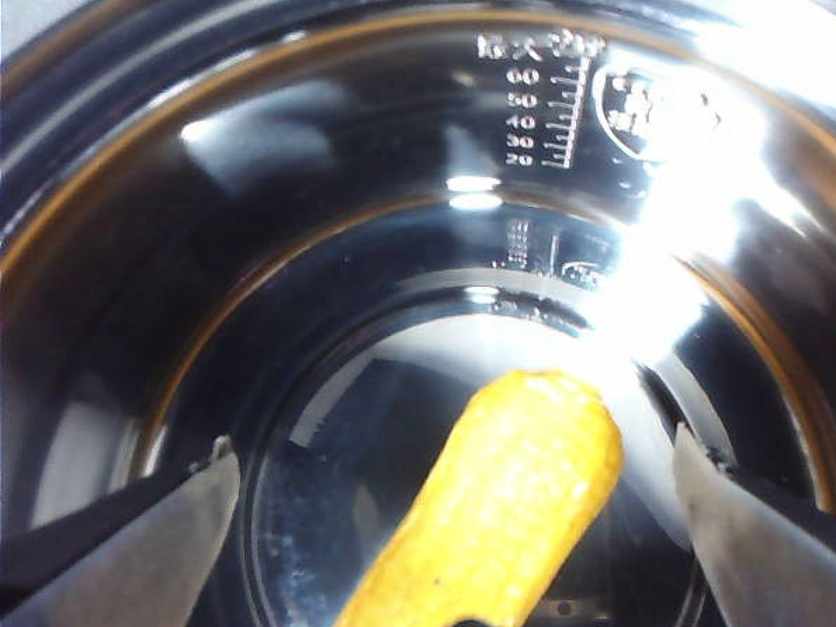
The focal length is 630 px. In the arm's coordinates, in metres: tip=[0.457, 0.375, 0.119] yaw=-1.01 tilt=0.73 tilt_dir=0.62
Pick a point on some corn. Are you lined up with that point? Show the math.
Corn: pixel (492, 518)
Spot straight below the gripper: (463, 467)
Gap right in the picture ≈ 0.007 m
Gap up in the picture ≈ -0.011 m
Picture right, in the arm's axes = (cos(yaw), sin(yaw)) = (cos(-1.01), sin(-1.01)) = (0.532, -0.847)
Picture up, in the arm's axes = (-sin(yaw), cos(yaw)) = (0.847, 0.532)
Move = gap right × picture right + gap up × picture up = 0.007 × (0.532, -0.847) + (-0.011) × (0.847, 0.532) = (-0.006, -0.012) m
Target = tip + move = (0.457, 0.375) + (-0.006, -0.012) = (0.451, 0.363) m
Distance to move = √((-0.006)² + (-0.012)²) = 0.013 m
Lined up (within 0.02 m)? 0.013 < 0.02, so yes
